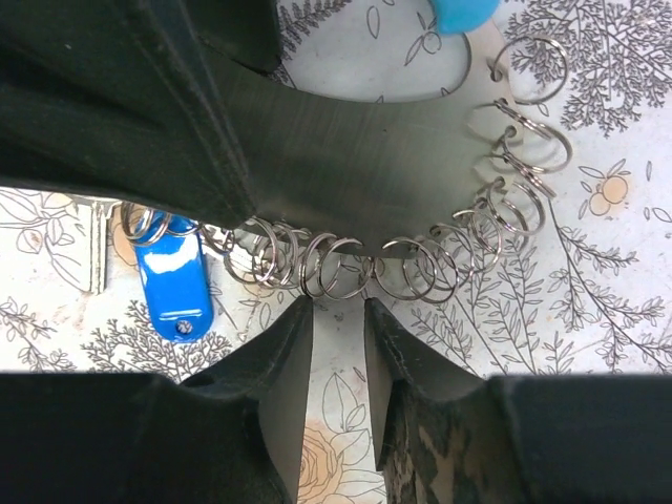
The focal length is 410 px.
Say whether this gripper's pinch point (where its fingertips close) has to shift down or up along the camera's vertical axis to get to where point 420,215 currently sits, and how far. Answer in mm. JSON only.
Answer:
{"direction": "up", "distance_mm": 33}

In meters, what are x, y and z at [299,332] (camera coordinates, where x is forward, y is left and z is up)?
(0.110, 0.011, -0.020)

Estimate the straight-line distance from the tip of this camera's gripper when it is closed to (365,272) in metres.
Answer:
0.016

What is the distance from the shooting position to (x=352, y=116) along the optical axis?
0.456ft

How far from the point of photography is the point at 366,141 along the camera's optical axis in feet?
0.463

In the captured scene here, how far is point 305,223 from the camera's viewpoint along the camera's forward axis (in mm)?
144

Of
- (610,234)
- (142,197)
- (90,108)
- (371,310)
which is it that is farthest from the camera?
(610,234)

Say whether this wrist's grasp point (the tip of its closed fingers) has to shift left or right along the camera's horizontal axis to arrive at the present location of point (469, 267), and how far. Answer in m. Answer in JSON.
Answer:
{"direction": "right", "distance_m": 0.049}

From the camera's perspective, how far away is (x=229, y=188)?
8.7cm

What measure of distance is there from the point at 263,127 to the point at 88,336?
0.099m

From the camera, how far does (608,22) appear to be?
0.139m

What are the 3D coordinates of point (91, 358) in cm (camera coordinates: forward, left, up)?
(15.1, 9.2, -3.8)

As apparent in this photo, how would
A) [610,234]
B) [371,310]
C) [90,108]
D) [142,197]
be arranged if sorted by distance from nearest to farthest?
[90,108], [142,197], [371,310], [610,234]

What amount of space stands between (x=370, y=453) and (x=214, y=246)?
102 mm

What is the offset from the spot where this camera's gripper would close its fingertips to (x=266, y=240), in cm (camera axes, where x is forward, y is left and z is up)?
(-0.3, 2.5, 2.4)

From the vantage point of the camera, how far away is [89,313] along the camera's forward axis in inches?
5.84

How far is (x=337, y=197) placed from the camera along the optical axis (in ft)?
0.470

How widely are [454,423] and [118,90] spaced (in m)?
0.066

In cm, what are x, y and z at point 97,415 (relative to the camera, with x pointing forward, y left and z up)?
(3.2, 1.9, -1.3)

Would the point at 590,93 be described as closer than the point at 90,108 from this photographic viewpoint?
No

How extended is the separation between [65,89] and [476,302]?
0.454ft

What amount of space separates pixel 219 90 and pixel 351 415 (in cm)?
12.7

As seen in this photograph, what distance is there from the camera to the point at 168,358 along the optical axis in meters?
0.153

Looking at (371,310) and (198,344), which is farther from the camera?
(198,344)

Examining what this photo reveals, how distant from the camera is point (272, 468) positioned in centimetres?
7.1

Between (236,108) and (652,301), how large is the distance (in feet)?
0.560
